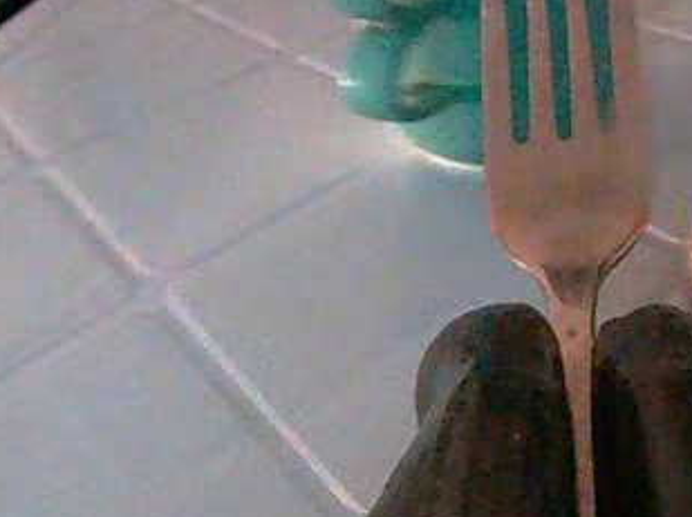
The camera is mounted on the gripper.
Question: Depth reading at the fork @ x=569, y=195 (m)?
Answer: 0.117 metres

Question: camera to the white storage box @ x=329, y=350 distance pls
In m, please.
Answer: can't see any white storage box

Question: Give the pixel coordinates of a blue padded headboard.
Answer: not visible

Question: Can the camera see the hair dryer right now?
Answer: no

